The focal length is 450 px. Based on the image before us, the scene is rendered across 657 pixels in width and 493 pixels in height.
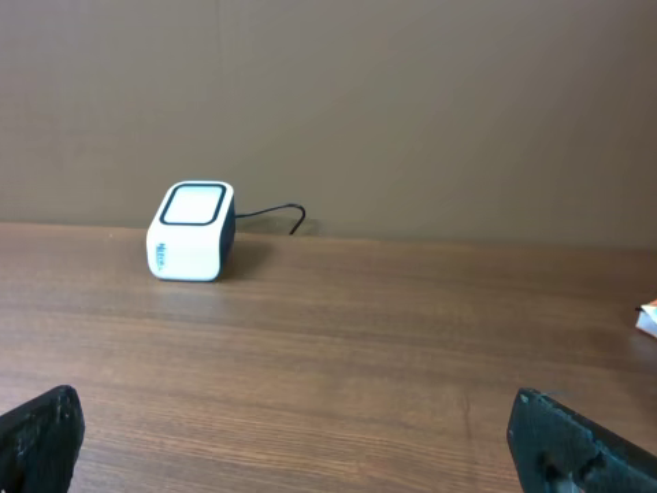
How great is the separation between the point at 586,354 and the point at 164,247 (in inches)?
17.25

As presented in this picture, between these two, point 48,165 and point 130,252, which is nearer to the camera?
point 130,252

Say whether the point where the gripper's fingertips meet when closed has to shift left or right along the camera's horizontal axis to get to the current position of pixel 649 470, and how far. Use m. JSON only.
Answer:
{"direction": "right", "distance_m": 0.051}

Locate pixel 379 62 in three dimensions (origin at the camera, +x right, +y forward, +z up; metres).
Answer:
(0.062, 0.546, 0.225)

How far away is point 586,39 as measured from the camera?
51.9 centimetres

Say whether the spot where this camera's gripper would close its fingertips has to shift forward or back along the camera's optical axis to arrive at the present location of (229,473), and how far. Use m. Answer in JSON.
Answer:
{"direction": "forward", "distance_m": 0.195}

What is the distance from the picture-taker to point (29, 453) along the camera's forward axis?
0.073m

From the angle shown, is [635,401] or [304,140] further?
[304,140]

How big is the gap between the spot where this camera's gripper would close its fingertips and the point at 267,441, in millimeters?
245

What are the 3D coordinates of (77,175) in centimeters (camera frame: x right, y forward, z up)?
(-38.6, 65.1, 10.8)

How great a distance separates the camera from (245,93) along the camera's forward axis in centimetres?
57.6

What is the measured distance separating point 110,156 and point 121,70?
127mm

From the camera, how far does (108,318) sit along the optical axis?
44.7cm

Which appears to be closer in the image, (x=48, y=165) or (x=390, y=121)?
(x=390, y=121)

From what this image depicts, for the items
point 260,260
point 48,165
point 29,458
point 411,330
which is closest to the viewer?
point 29,458

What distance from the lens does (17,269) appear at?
0.542 m

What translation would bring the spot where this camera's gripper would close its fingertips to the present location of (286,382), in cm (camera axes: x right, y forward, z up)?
(-2.8, 27.4, -7.9)

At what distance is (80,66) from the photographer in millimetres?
579

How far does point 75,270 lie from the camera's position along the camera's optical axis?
539mm

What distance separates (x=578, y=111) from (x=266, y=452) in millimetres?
520

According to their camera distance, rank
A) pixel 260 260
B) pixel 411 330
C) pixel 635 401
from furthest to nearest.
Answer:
1. pixel 260 260
2. pixel 411 330
3. pixel 635 401

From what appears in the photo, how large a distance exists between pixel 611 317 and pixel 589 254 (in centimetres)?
15.1

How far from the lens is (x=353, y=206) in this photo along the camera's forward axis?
2.061 feet

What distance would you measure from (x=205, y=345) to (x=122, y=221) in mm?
364

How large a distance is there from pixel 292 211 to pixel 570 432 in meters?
0.577

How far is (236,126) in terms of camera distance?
1.957 ft

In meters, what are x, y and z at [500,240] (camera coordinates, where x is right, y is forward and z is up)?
(0.235, 0.629, 0.009)
